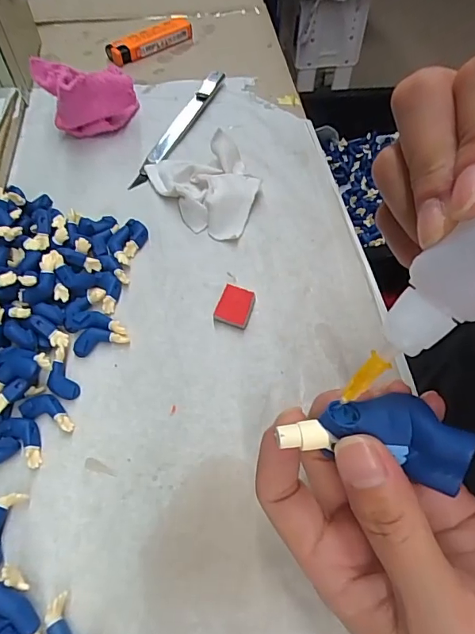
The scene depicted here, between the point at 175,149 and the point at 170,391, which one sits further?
the point at 175,149

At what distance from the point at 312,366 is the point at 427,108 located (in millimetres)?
138

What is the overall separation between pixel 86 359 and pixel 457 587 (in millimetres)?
185

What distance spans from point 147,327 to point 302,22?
111.0cm

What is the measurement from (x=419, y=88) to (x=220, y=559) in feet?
0.60

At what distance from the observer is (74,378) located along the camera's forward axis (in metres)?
0.23

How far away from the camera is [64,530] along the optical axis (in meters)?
0.19

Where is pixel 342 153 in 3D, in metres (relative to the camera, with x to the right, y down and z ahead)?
(0.156, -0.243, 0.673)

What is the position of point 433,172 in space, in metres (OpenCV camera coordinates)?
(0.054, -0.040, 0.126)

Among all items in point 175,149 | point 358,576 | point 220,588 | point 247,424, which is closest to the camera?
point 358,576

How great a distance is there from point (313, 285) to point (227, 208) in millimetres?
74

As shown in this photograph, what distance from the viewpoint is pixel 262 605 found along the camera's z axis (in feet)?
0.58

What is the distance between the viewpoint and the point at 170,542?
0.19 meters

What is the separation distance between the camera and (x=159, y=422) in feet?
0.71

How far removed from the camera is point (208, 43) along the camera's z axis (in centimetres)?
41.0

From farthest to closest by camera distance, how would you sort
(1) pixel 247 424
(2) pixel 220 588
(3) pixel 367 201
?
(3) pixel 367 201 → (1) pixel 247 424 → (2) pixel 220 588

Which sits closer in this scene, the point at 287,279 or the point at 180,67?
the point at 287,279

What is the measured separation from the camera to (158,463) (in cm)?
20.6

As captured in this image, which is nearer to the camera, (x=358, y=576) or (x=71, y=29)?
(x=358, y=576)

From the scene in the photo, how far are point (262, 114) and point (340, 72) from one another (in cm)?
103.5

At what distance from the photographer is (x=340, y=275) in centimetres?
26.3

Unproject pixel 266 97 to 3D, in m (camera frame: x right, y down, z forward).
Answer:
(0.023, -0.176, 0.362)

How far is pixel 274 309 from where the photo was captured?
0.25 metres
